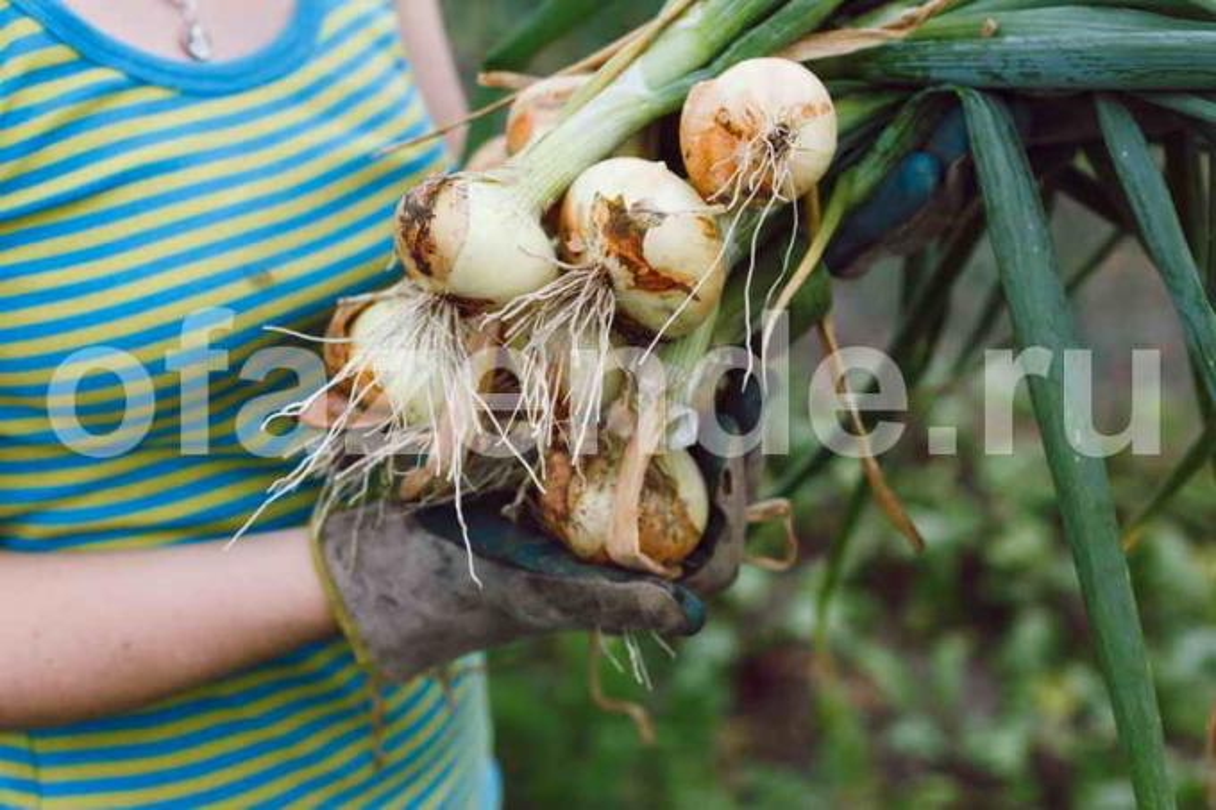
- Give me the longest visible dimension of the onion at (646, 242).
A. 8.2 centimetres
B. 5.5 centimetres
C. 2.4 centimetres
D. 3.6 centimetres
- A
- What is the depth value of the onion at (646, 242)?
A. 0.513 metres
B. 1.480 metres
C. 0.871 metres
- C
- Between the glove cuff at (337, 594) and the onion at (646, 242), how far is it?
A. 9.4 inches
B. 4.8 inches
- A
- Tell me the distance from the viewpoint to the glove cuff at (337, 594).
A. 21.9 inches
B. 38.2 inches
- B
